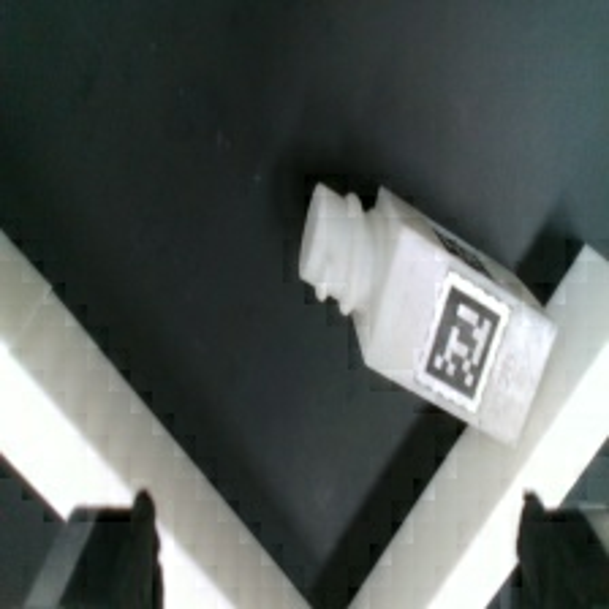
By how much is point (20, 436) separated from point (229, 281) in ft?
0.24

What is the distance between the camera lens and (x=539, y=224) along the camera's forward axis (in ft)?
0.57

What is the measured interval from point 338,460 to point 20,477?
0.421 ft

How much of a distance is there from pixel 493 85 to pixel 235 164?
3.81 inches

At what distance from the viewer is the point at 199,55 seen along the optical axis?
0.15 metres

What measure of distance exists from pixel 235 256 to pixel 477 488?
0.11 metres

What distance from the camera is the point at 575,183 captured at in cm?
17.2

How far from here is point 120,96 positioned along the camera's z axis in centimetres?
14.6

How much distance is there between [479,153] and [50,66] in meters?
0.15

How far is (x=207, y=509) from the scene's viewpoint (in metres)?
0.17

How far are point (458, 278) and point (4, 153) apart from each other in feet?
0.51

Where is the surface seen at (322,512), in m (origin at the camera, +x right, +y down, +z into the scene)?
(0.006, 0.053, 0.190)

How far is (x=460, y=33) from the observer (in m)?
0.15

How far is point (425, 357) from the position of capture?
14.9 centimetres

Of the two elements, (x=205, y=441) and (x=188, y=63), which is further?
(x=205, y=441)

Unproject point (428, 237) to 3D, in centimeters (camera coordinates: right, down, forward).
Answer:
(4.0, -1.2, 14.2)

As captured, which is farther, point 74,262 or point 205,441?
point 205,441

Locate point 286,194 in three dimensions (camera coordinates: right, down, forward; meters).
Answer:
(-0.008, -0.022, 0.159)

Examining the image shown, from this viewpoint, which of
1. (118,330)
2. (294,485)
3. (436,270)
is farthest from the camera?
(294,485)

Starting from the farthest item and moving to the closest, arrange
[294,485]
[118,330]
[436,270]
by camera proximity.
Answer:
[294,485] > [118,330] > [436,270]

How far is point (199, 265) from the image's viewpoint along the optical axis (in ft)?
0.53

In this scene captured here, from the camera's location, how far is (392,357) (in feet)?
0.48
